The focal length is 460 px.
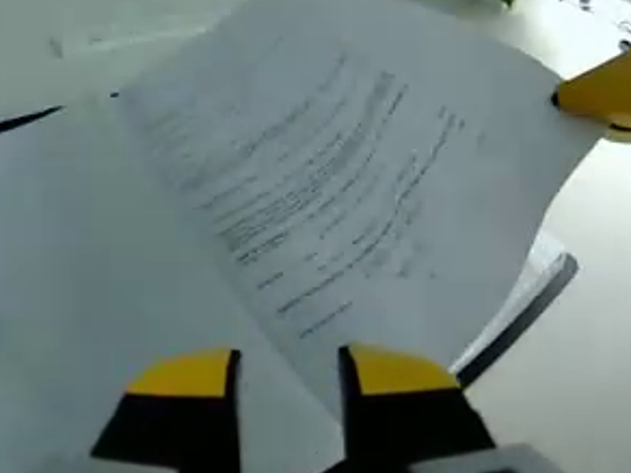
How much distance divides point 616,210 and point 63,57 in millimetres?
523

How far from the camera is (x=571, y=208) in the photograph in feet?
1.036

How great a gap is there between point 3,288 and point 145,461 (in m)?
0.174

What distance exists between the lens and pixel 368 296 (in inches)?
8.43

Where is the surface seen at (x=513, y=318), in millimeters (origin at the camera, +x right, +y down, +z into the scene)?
(108, 49, 233)

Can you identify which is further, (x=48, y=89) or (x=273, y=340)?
(x=48, y=89)

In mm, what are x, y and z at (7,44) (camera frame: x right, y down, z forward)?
(-333, -190, 375)

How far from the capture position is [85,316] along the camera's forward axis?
0.193 metres

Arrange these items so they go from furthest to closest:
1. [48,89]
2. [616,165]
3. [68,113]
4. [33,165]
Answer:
1. [616,165]
2. [48,89]
3. [68,113]
4. [33,165]

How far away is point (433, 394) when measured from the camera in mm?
89

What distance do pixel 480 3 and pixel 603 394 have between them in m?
0.725

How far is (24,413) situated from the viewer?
0.155 m

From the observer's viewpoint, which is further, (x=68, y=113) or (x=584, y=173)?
(x=584, y=173)

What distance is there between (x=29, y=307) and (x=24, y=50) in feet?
1.073

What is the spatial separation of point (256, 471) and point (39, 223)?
0.175 meters

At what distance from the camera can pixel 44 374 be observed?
0.169 metres

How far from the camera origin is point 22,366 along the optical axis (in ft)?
0.554

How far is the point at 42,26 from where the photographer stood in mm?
414

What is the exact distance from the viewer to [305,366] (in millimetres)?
195

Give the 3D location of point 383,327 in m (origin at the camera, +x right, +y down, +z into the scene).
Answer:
(0.031, 0.043, 0.208)

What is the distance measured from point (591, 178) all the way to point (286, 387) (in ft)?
1.049

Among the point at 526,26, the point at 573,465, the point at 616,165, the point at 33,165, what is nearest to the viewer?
the point at 573,465

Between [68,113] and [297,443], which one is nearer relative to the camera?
[297,443]
